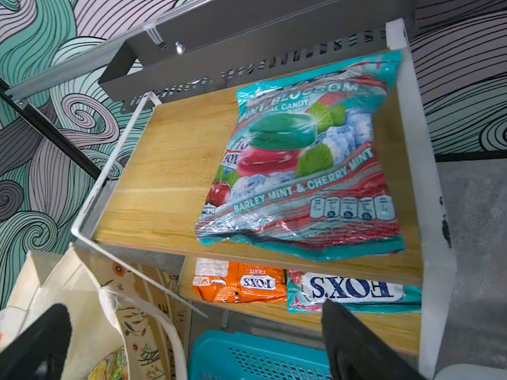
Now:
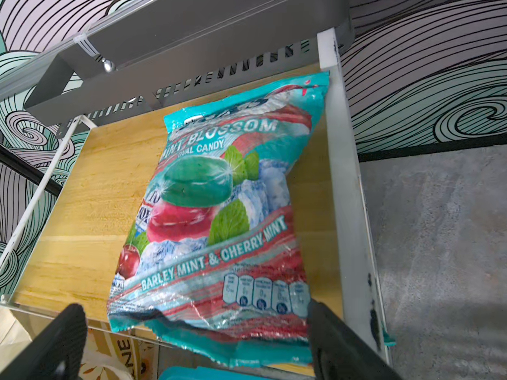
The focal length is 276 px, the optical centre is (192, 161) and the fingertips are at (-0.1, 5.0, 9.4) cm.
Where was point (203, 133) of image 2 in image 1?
[286, 96]
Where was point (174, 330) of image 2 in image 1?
[263, 243]
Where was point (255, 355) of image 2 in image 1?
[341, 254]
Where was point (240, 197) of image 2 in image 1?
[324, 142]
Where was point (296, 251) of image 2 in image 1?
[381, 173]
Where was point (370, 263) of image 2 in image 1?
[440, 191]
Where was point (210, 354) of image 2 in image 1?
[299, 256]
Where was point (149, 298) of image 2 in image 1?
[241, 218]
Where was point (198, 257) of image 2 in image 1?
[287, 186]
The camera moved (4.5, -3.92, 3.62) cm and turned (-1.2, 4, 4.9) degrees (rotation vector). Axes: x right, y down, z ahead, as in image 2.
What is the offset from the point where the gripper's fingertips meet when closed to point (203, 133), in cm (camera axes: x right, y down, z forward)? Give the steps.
Same point in image 1: (286, 96)
Lens distortion: small
Corrected for the turn = (286, 96) rotated by (1.2, -4, -4.9) degrees = (259, 84)
Shift in x = 259 - 203 = 56 px
Pixels from centre = 259 - 192 = 67 px
Depth = (focal length * move right - pixels from centre * move ahead) / shift = (276 * 4.5 - 67 * 3.62) / 56 = (1242 - 242.54) / 56 = 999.46 / 56 = 17.8 cm
Right of the camera = (x - centre x) * depth / focal length = (203 - 192) * 17.8 / 276 = 0.7 cm
Down from the camera = (y - centre y) * depth / focal length = (133 - 161) * 17.8 / 276 = -1.8 cm
From the fingertips = (right, down, depth) - fingertips = (0.7, -1.8, 17.8) - (-0.1, 5.0, 9.4) = (0.8, -6.8, 8.4) cm
Between the fingers? no
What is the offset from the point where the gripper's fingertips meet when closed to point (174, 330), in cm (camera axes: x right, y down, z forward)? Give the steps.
Same point in image 1: (263, 243)
Lens distortion: small
Corrected for the turn = (263, 243) rotated by (1.2, -4, -4.9) degrees = (249, 230)
Shift in y = 230 - 330 = -100 px
Pixels from centre = 230 - 161 = 69 px
Depth = (focal length * move down - pixels from centre * move ahead) / shift = (276 * (-3.92) - 69 * 3.62) / (-100) = (-1081.92 - 249.78) / (-100) = -1331.7 / (-100) = 13.3 cm
Right of the camera ≈ -0.9 cm
Down from the camera ≈ 7.7 cm
From the fingertips = (right, down, depth) - fingertips = (-0.9, 7.7, 13.3) - (-0.1, 5.0, 9.4) = (-0.8, 2.7, 3.9) cm
Between the fingers? no
